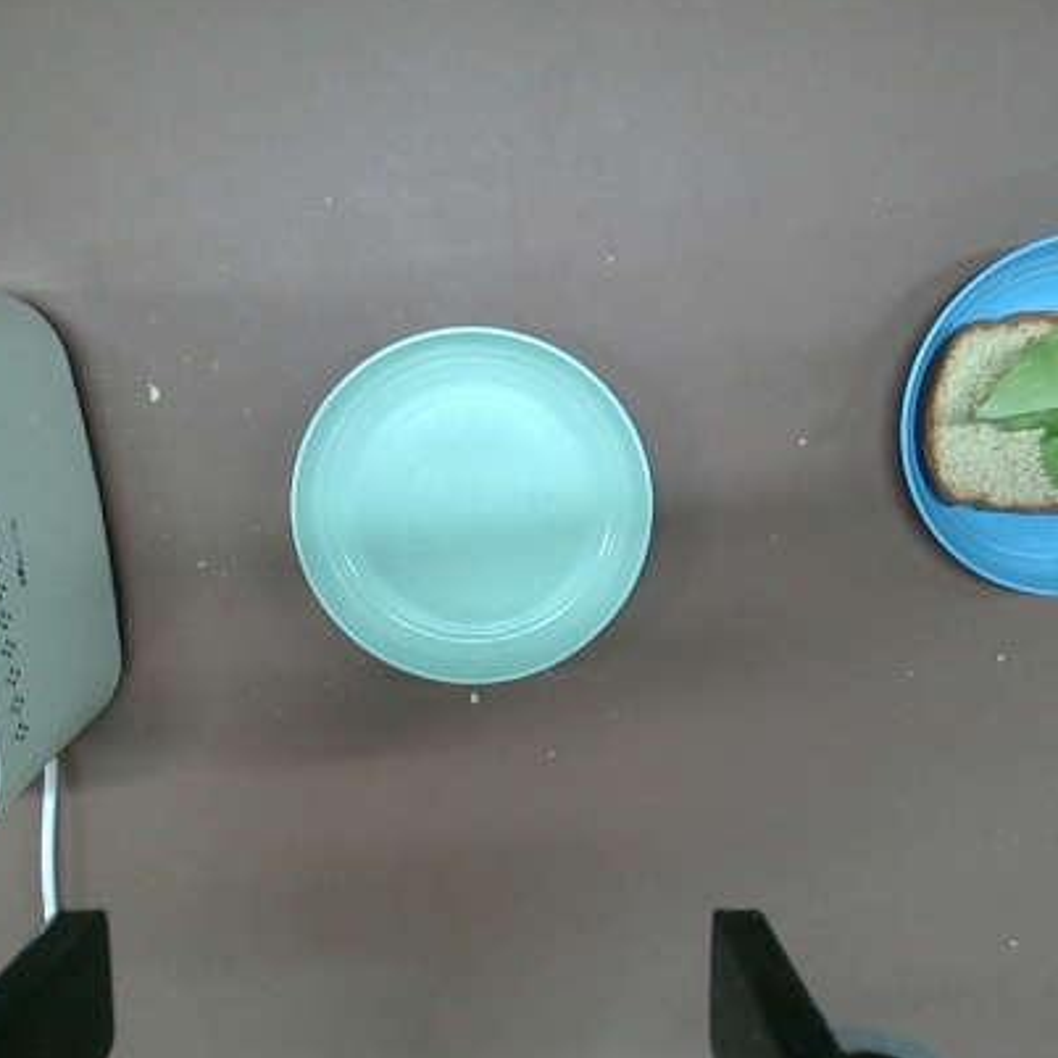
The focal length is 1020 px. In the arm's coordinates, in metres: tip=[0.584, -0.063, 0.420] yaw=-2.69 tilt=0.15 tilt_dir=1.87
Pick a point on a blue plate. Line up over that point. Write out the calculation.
Blue plate: pixel (475, 482)
Where the gripper would land: (477, 480)
Offset right in the image ≈ -0.001 m
Offset up in the image ≈ -0.002 m
Image right, in the arm's axes = (cos(yaw), sin(yaw)) = (cos(-2.69), sin(-2.69)) = (-0.900, -0.436)
Image up, in the arm's axes = (-sin(yaw), cos(yaw)) = (0.436, -0.900)
Move = offset right × image right + offset up × image up = -0.001 × (-0.900, -0.436) + (-0.002) × (0.436, -0.900) = (0.000, 0.002) m
Target = tip + move = (0.584, -0.063) + (0.000, 0.002) = (0.584, -0.061) m
Distance to move = √(0.000² + 0.002²) = 0.002 m
Lined up already (within 0.02 m)? 0.002 < 0.02, so yes
